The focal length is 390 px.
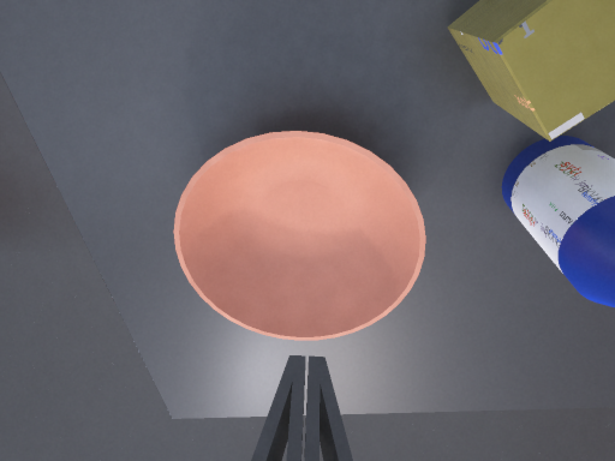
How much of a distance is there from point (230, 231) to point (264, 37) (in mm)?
115

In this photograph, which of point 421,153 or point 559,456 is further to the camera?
point 559,456

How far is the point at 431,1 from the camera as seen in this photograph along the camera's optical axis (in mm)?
189

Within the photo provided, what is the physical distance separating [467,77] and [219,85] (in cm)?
13.3

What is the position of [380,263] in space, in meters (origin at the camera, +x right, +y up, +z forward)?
(0.046, -0.021, 0.250)

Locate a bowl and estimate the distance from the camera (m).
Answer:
[299, 235], 0.259 m

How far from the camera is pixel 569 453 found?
1.92 meters

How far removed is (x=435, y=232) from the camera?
0.26 metres

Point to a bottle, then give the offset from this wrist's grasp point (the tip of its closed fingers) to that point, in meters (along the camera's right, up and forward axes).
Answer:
(568, 209), offset (0.118, 0.049, 0.071)

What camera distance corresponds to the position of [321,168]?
0.761 feet

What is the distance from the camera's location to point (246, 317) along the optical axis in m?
0.26

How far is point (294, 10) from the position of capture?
7.63 inches

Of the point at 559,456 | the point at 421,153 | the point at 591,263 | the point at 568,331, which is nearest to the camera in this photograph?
the point at 591,263

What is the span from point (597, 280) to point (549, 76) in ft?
0.28

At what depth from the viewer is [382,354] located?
1.052 feet

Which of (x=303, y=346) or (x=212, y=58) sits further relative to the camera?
(x=303, y=346)

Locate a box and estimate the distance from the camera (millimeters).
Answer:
(542, 58), 141 millimeters

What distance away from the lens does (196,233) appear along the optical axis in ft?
0.76

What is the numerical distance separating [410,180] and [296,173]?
7.0cm

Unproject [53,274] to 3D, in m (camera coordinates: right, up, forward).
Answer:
(-0.955, -0.165, 1.472)
